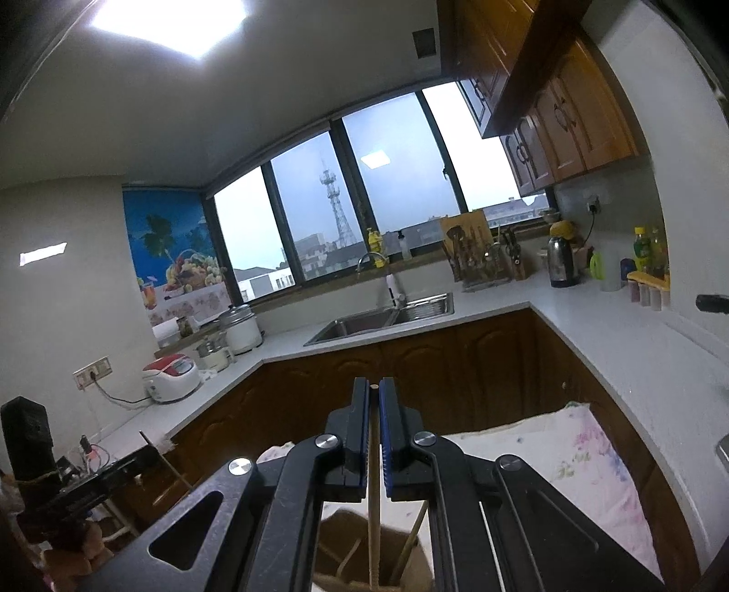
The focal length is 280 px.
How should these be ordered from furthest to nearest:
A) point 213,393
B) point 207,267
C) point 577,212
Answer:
point 207,267
point 577,212
point 213,393

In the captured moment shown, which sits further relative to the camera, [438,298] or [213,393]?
[438,298]

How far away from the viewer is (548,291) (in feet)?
3.579

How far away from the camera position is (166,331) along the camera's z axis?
146.7 cm

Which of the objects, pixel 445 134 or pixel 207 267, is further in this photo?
pixel 207 267

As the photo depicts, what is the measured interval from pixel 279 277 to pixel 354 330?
0.957 m

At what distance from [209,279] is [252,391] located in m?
1.183

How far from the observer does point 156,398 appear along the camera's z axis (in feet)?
3.722

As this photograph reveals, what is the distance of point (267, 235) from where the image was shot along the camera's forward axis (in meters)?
2.101

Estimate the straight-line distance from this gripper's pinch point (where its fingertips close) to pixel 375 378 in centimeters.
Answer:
126.5

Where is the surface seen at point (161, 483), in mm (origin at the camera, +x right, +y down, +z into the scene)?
(-820, 674, 718)

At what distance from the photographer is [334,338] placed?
1.561 metres

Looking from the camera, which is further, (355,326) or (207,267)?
(207,267)

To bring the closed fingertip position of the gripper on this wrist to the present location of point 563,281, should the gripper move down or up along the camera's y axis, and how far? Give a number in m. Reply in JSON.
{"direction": "up", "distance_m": 0.174}

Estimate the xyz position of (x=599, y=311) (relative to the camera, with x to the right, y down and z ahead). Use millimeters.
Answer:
(771, -1, 714)

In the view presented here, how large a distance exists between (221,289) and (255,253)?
1.411ft

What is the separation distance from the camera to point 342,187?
73.71 inches

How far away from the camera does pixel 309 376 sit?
1451 mm

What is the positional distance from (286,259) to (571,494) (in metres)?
2.179

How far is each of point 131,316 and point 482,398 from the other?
200.1cm

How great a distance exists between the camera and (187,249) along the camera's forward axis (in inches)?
73.12

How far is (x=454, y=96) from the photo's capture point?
1.474m

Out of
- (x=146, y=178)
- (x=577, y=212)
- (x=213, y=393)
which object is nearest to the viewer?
(x=213, y=393)

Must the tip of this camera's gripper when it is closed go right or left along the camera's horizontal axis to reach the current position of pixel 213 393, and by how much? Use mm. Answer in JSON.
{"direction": "left", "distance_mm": 757}

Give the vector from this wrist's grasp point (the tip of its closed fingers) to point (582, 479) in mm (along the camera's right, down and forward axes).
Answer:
(346, 237, 168)

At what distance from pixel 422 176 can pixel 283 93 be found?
3.500 ft

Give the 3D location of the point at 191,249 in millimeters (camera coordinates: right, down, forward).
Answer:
(-1439, -506, 1893)
